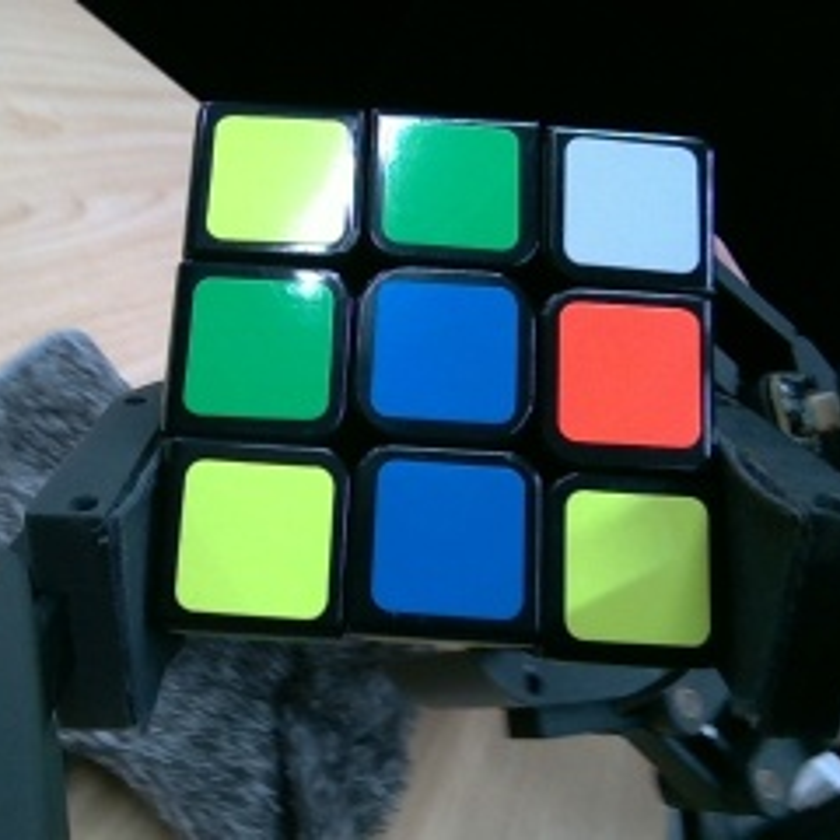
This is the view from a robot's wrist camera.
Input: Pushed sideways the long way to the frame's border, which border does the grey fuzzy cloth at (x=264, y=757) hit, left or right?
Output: right
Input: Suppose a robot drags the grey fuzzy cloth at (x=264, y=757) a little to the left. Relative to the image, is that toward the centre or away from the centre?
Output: away from the centre
